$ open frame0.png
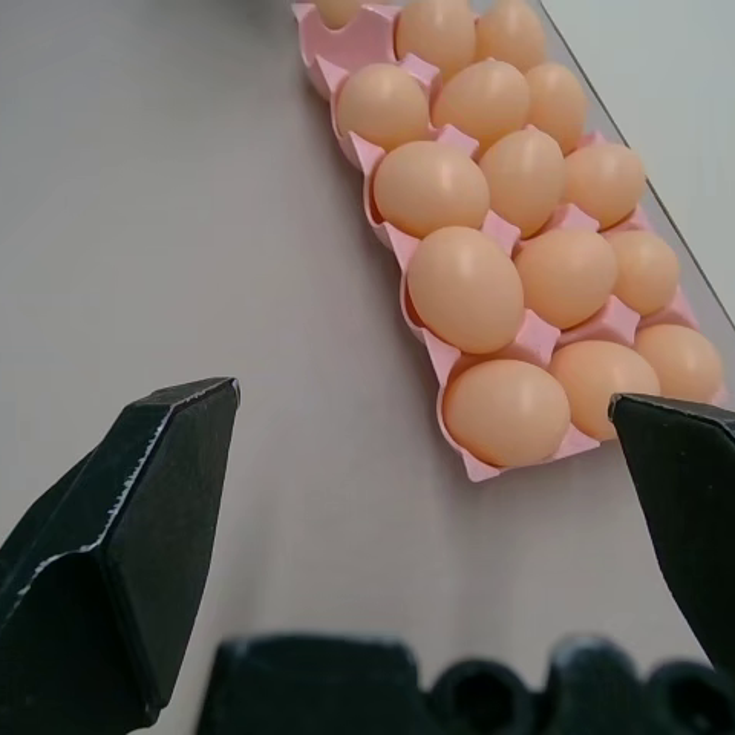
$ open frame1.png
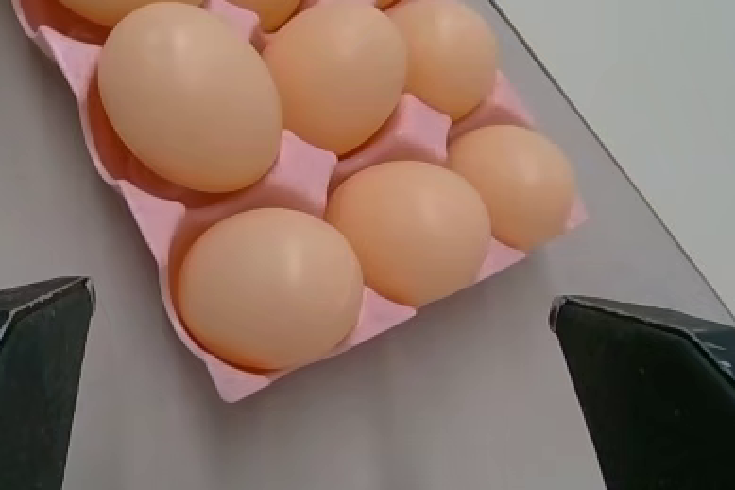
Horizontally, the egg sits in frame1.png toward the left.
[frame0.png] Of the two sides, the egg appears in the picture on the right.
